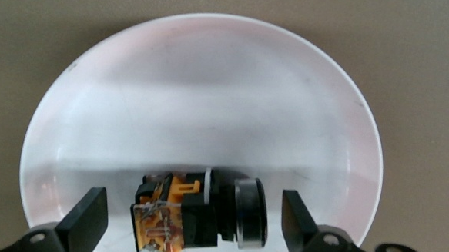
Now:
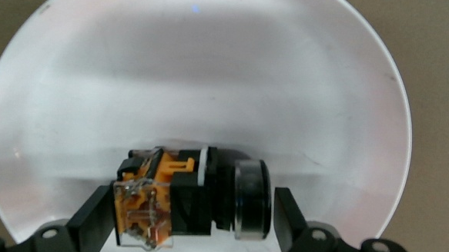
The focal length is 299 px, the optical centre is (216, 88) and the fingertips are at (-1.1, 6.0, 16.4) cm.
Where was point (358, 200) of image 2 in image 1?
[344, 206]
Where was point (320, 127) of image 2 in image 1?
[306, 147]
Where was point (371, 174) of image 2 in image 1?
[353, 184]
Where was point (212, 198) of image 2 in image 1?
[217, 214]
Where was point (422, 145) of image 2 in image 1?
[395, 157]
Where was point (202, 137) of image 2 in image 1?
[205, 161]
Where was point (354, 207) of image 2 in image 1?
[342, 213]
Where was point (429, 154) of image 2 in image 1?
[403, 164]
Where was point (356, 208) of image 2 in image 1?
[343, 214]
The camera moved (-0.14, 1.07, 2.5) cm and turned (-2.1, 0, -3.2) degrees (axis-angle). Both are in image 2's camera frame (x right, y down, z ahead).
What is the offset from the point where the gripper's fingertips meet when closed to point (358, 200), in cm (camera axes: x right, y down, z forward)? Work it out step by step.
Same point in image 1: (344, 206)
Lens distortion: small
With the camera's turn undone = (344, 206) rotated by (2.1, 0, 3.2) degrees = (336, 200)
Shift in x = 336 - 358 = -22 px
Pixels from centre = 336 - 216 = 120 px
Depth = (focal length * move right - pixels from centre * move ahead) / shift = (299 * (-0.14) - 120 * 2.5) / (-22) = (-41.86 - 300) / (-22) = -341.86 / (-22) = 15.5 cm
Right of the camera = (x - centre x) * depth / focal length = (358 - 216) * 15.5 / 299 = 7.4 cm
Down from the camera = (y - centre y) * depth / focal length = (200 - 88) * 15.5 / 299 = 5.8 cm
From the fingertips = (right, down, depth) - fingertips = (7.4, 5.8, 15.5) - (-1.1, 6.0, 16.4) = (8.5, -0.2, -0.9) cm
If I closed now, would that point be between the fingertips? no
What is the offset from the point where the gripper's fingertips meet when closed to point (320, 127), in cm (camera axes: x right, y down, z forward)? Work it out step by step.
Same point in image 1: (306, 147)
Lens distortion: small
With the camera's turn undone = (306, 147) rotated by (2.1, 0, 3.2) degrees = (302, 141)
Shift in x = 302 - 320 = -18 px
Pixels from centre = 302 - 216 = 86 px
Depth = (focal length * move right - pixels from centre * move ahead) / shift = (299 * (-0.14) - 86 * 2.5) / (-18) = (-41.86 - 215) / (-18) = -256.86 / (-18) = 14.3 cm
Right of the camera = (x - centre x) * depth / focal length = (320 - 216) * 14.3 / 299 = 5.0 cm
Down from the camera = (y - centre y) * depth / focal length = (127 - 88) * 14.3 / 299 = 1.9 cm
From the fingertips = (right, down, depth) - fingertips = (5.0, 1.9, 14.3) - (-1.1, 6.0, 16.4) = (6.1, -4.1, -2.1) cm
If I closed now, would that point be between the fingertips? no
